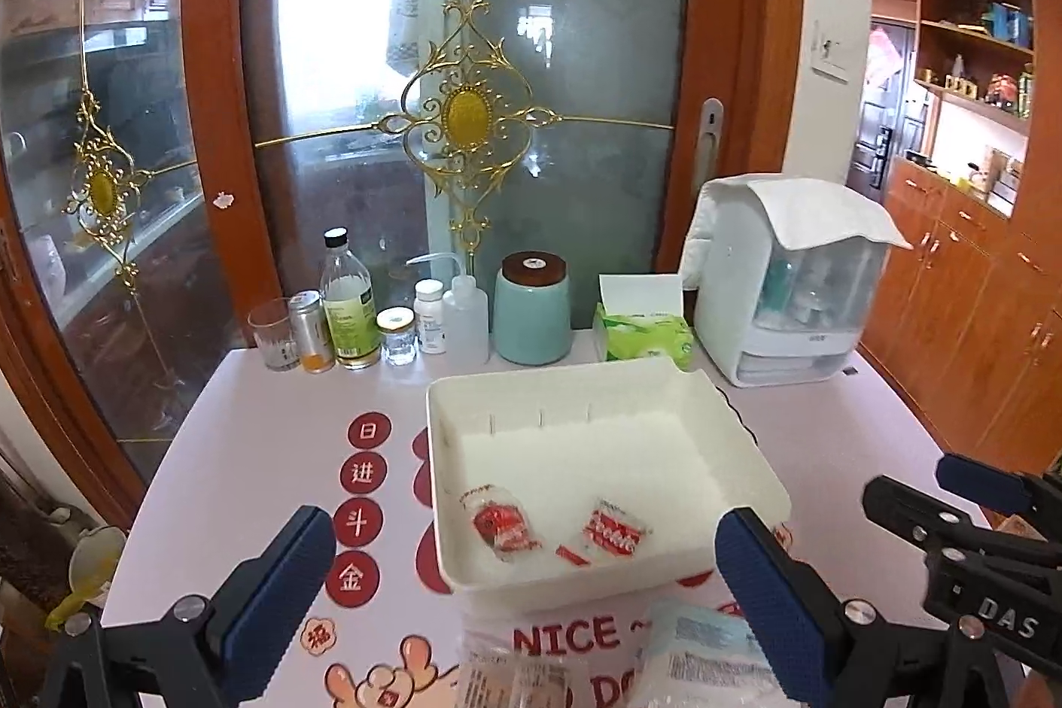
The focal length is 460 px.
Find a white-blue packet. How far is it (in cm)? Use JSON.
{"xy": [704, 654], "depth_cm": 29.0}
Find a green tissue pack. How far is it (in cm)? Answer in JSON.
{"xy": [644, 327], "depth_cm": 61.2}
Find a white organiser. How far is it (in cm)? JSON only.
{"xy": [795, 293], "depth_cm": 53.9}
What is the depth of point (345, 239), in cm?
53.7
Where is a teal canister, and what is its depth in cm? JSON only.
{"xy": [533, 308], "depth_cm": 58.6}
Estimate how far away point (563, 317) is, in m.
0.62
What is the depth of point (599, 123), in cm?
55.5
